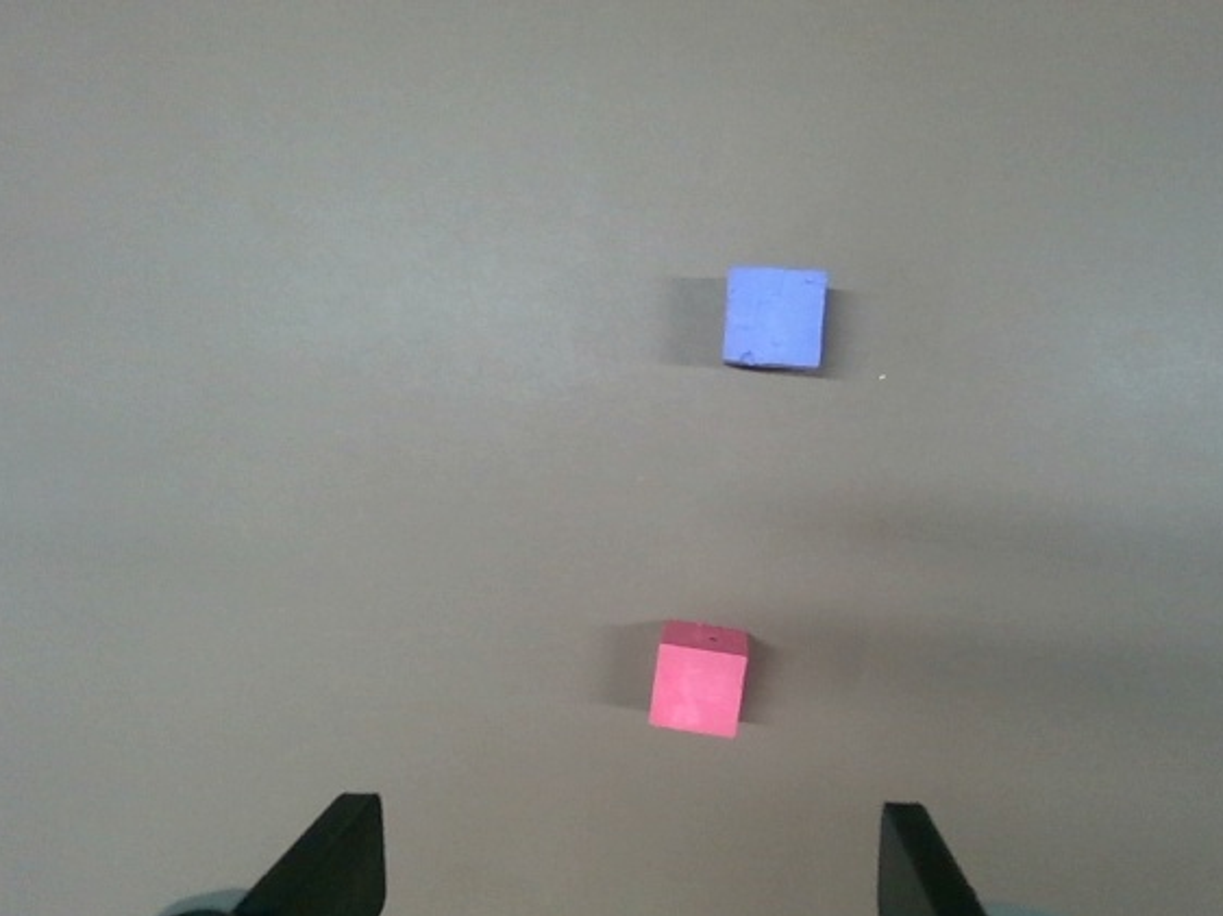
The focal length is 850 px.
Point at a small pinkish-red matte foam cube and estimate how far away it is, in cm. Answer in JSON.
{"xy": [697, 677], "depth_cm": 57.1}
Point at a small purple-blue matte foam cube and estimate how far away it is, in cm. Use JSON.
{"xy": [775, 320], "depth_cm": 53.1}
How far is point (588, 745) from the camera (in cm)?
64.3
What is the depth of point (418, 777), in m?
0.65
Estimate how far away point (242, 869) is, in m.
0.68
